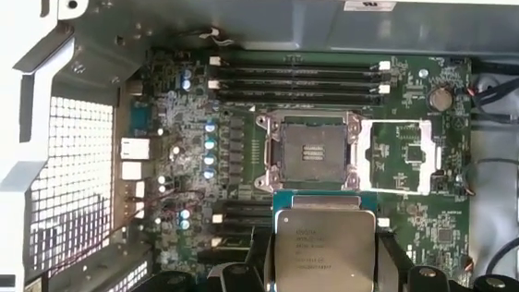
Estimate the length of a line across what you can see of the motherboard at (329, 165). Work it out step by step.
Actual span ~ 27.9 cm
Endpoints: (155, 162), (462, 168)
Apparent span = sqrt((462 - 155)**2 + (168 - 162)**2) = 307 px
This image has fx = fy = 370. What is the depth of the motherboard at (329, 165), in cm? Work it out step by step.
Distance = focal length * actual span / apparent span = 370 * 27.9 / 307 = 33.6 cm
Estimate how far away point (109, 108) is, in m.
0.289
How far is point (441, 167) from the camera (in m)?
0.329
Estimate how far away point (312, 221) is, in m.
0.157
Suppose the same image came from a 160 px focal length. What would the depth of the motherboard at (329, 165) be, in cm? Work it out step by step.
Distance = focal length * actual span / apparent span = 160 * 27.9 / 307 = 14.5 cm
